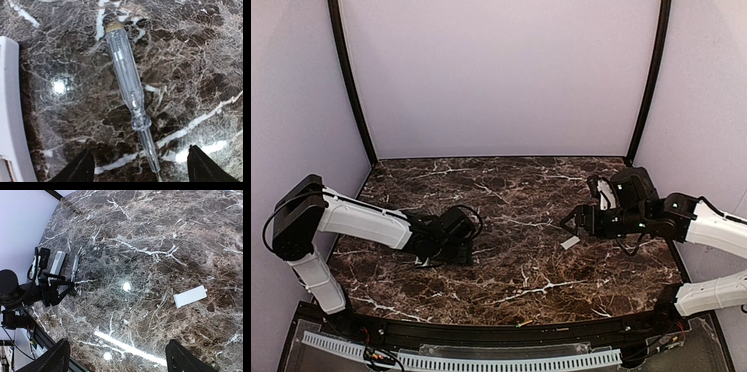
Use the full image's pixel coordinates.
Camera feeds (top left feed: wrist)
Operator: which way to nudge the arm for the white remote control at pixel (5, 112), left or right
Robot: Left
